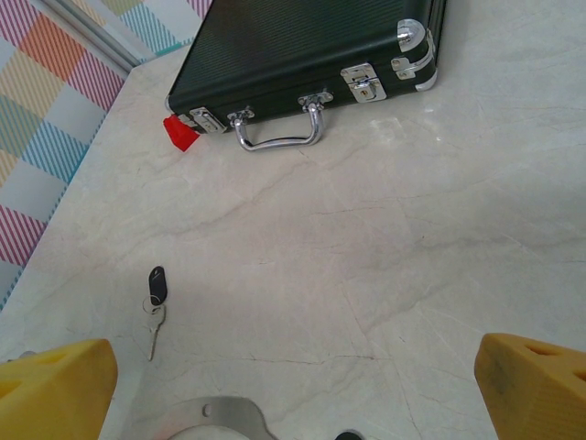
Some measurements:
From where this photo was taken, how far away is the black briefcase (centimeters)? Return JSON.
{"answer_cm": 35.4}
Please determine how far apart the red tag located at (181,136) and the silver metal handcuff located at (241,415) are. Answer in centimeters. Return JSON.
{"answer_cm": 34.1}
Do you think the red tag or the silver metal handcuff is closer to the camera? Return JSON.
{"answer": "silver metal handcuff"}
